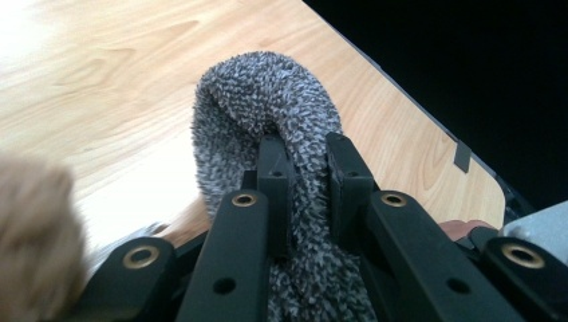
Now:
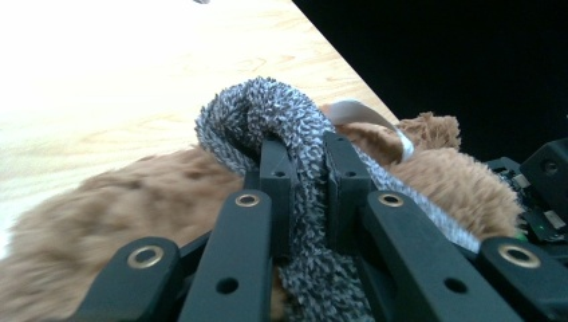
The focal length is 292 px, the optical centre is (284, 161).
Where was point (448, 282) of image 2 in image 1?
on the gripper
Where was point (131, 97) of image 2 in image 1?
out of view
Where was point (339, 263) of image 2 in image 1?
moved
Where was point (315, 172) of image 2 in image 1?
moved
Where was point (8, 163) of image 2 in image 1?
out of view
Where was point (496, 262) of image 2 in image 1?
on the gripper
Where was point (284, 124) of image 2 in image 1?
moved
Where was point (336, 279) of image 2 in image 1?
moved
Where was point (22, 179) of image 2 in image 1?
out of view
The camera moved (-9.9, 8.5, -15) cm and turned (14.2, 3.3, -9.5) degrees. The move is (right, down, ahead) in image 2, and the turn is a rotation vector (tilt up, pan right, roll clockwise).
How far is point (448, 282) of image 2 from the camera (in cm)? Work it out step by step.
Same point in image 1: it moves with the camera, so can't triangulate
Depth ~ 5.2 cm
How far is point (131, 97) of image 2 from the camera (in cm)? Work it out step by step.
Same point in image 1: out of view, so can't triangulate
Depth ~ 23.9 cm
